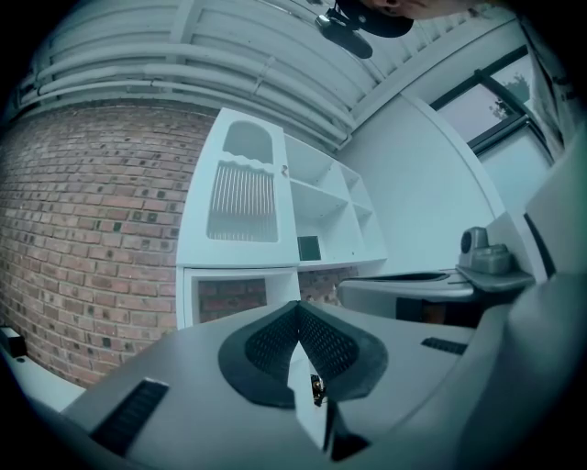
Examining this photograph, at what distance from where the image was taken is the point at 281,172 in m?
0.462

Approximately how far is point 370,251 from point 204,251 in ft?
2.934

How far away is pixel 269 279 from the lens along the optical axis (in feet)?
1.676

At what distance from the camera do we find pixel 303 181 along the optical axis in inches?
37.86

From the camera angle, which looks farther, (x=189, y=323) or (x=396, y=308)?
(x=189, y=323)

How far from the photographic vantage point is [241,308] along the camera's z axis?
0.516 m

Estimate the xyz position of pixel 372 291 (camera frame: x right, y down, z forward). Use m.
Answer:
(0.053, 0.039, 0.083)

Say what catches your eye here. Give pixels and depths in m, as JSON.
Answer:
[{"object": "door", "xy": [241, 197], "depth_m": 0.362}]

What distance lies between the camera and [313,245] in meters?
0.567

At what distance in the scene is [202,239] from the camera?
267mm

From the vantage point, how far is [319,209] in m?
0.761

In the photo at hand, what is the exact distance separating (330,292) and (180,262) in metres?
0.799

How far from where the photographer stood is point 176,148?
574 mm

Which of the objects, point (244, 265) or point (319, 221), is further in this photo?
point (319, 221)

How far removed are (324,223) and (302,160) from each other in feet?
1.354

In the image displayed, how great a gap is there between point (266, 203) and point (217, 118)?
0.406 metres

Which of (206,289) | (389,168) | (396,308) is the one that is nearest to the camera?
(396,308)

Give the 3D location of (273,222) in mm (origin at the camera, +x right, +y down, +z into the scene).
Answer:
(-60, -31, 387)
